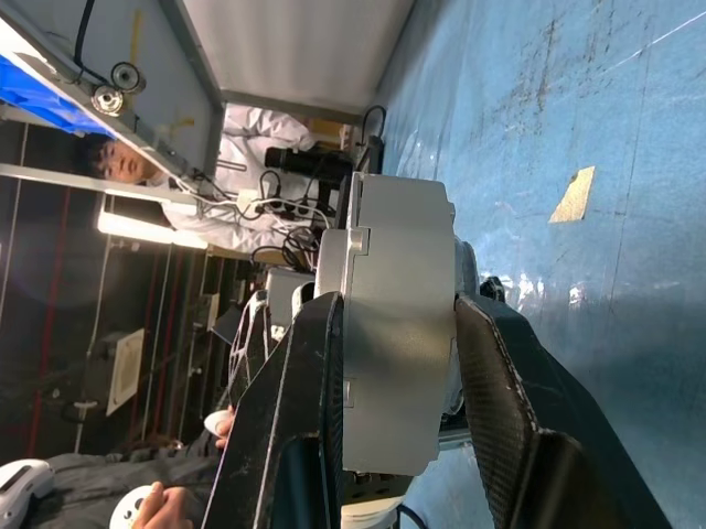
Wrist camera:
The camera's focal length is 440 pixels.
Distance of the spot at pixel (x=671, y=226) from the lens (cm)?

14.3 centimetres

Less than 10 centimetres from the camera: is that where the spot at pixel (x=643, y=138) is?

no

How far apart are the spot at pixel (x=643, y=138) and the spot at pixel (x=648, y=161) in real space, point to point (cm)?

1.0 centimetres

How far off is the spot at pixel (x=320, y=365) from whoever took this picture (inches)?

2.8 inches

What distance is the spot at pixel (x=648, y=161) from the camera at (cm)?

15.7 centimetres

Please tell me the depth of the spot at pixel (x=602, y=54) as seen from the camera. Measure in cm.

18.9 centimetres

